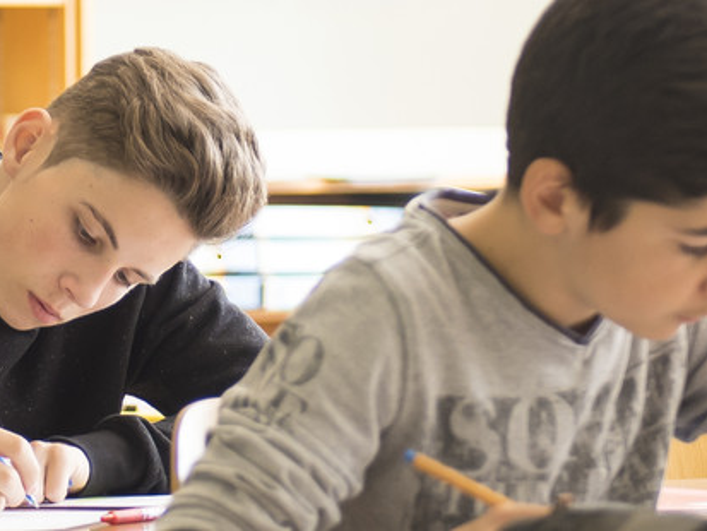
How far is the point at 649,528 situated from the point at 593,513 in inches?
1.2

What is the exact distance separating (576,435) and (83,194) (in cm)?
80

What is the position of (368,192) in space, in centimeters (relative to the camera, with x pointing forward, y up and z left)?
(448, 17, -3)

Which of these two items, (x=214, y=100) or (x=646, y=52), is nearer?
(x=646, y=52)

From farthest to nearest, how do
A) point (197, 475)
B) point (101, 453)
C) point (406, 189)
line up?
point (406, 189), point (101, 453), point (197, 475)

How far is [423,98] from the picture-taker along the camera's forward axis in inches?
190

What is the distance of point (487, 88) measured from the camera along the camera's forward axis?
487 cm

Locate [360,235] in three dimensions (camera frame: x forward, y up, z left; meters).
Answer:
(4.26, 0.07, -0.01)

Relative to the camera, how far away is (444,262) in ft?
3.55

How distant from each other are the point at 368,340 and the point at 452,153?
12.4ft

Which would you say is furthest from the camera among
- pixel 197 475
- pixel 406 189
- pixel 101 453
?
pixel 406 189

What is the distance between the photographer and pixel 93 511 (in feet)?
5.30

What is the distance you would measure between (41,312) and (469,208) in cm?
76

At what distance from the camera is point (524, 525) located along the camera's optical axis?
80 cm

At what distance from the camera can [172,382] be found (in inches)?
79.8

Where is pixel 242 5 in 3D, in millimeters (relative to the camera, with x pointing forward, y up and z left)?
(4676, 627, 270)

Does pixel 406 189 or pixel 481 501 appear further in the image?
pixel 406 189

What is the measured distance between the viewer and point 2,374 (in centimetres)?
190

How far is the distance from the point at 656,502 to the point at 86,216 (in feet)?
2.40

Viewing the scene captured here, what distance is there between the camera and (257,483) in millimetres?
919

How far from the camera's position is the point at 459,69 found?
15.9ft

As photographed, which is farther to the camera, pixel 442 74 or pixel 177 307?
pixel 442 74

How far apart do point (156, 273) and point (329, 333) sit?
0.83 m
